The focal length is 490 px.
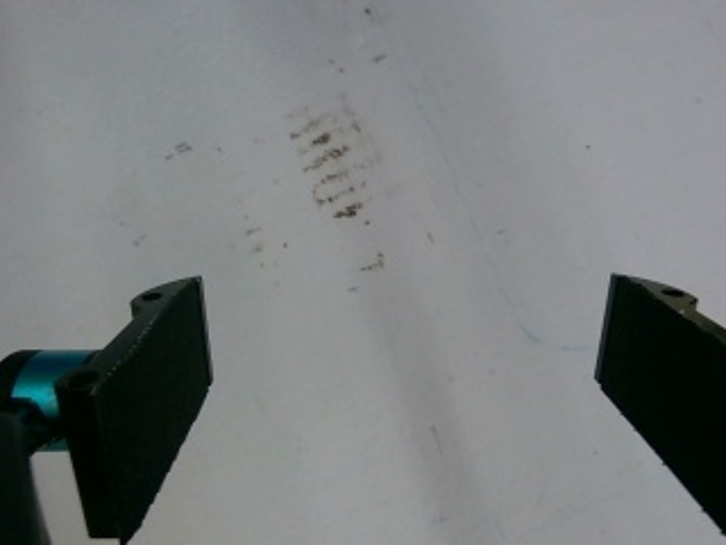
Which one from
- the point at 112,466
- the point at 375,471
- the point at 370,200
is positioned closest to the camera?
the point at 112,466

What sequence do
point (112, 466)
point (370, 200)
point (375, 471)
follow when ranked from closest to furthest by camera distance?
point (112, 466) < point (375, 471) < point (370, 200)

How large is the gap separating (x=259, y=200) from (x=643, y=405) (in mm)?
227

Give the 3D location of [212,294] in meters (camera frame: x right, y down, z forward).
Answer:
(-0.083, 0.012, 0.270)

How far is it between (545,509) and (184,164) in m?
0.270

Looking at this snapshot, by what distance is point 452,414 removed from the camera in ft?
0.855

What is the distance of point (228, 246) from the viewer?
274 millimetres

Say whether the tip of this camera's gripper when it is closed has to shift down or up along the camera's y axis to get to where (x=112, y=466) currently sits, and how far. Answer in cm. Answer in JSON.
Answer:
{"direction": "down", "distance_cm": 2.0}

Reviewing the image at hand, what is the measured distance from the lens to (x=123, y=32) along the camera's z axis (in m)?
0.295

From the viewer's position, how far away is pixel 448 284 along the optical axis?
0.271 m

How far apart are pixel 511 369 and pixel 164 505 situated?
0.641 feet

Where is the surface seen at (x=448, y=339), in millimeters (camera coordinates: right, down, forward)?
(46, 36, 267)

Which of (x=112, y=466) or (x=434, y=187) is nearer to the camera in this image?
(x=112, y=466)

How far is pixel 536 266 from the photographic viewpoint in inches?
10.75

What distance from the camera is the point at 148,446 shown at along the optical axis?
2.96 inches

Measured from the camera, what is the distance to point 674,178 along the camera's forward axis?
28.1 cm

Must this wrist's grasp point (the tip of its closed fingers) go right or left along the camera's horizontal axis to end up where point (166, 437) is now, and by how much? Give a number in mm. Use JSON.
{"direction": "left", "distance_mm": 39}

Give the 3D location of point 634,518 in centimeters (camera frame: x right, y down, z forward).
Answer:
(13.8, 12.6, 25.3)

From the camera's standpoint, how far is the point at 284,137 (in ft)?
0.934

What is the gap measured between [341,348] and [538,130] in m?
0.168

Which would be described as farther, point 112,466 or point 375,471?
point 375,471

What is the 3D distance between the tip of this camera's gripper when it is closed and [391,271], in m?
0.160

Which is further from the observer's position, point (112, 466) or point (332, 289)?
point (332, 289)

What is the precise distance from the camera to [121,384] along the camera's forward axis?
68 millimetres

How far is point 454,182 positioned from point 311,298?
10.4 cm

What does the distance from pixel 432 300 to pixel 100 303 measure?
183mm

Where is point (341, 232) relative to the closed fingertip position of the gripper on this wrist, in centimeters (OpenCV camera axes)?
(-1.8, -2.9, 16.3)
